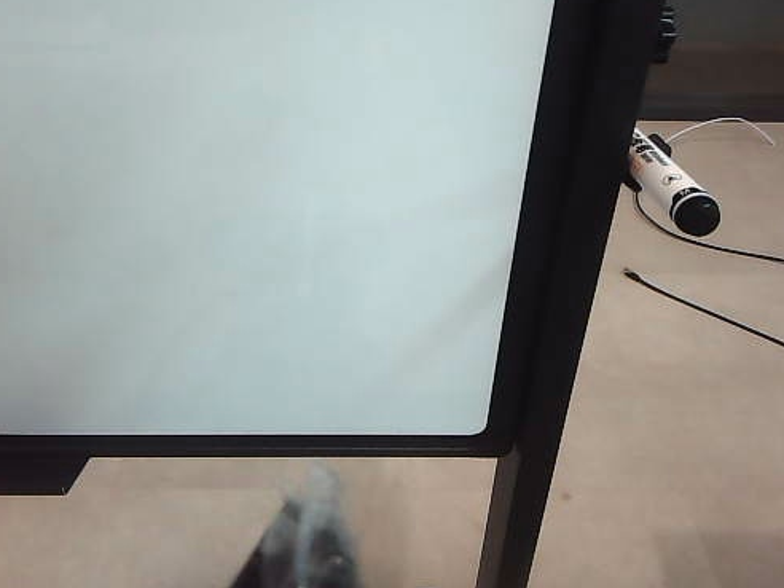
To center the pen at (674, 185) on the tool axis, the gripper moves 11.4 cm to the right and 4.2 cm down.
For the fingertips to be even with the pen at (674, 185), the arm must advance 17.3 cm.
